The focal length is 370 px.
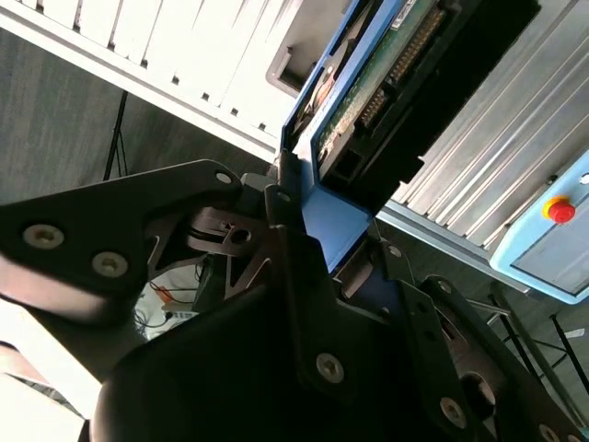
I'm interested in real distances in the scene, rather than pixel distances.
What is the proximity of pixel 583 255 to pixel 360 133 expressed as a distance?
616 millimetres

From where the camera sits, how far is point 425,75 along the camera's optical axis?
0.337 ft

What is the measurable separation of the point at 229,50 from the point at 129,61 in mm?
120

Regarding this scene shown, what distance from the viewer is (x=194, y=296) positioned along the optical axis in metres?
1.436

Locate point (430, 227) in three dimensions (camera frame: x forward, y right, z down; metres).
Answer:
(0.555, 0.209, 0.014)

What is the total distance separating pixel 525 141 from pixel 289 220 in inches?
19.81

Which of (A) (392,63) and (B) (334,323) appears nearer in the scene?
(B) (334,323)

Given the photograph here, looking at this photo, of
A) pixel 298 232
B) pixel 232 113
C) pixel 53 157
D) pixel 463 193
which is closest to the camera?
pixel 298 232

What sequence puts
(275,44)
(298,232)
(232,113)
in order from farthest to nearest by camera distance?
(232,113) → (275,44) → (298,232)

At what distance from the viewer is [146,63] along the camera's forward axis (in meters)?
0.431

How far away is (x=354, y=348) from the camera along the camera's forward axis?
7.9 centimetres

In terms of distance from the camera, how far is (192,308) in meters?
1.404

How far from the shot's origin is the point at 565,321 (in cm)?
180.5

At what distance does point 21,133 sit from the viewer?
49.37 inches

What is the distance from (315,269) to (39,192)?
1.649 meters

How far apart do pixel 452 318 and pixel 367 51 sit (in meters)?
0.099

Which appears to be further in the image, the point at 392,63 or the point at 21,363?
the point at 392,63

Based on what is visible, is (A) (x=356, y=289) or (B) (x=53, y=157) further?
(B) (x=53, y=157)

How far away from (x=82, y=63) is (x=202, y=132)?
32.08 inches

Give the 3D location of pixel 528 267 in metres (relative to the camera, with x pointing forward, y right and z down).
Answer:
(0.555, 0.362, 0.075)

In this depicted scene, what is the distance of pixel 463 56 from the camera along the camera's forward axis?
99 mm

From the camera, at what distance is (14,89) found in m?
1.159

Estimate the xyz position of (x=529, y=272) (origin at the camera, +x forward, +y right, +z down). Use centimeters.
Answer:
(56.0, 36.7, 8.3)
